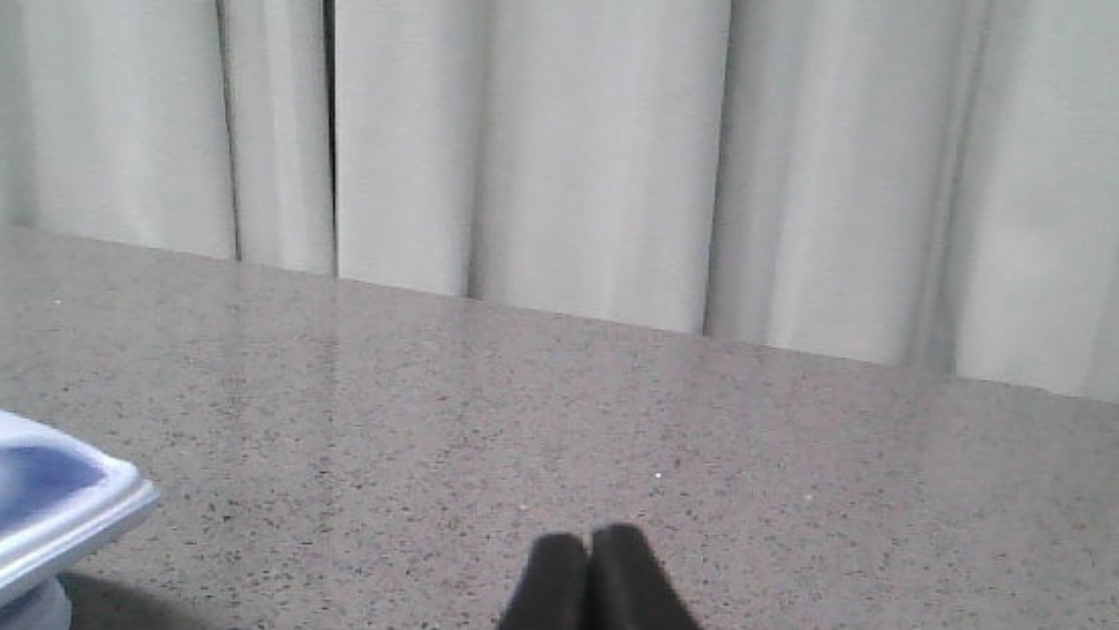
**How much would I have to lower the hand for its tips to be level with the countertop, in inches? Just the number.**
6.5

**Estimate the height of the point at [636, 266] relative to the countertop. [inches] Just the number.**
1.6

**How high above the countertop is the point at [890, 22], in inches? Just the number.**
8.3

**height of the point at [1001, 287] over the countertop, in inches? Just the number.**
2.4

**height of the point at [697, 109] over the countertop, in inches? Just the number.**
5.9

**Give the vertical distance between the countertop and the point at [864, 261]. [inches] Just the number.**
2.6

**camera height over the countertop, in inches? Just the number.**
9.3

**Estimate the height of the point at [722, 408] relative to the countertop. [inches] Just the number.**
0.0

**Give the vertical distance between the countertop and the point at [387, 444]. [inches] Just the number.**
0.0

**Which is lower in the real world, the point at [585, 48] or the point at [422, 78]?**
point at [422, 78]

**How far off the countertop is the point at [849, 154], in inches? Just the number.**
5.2

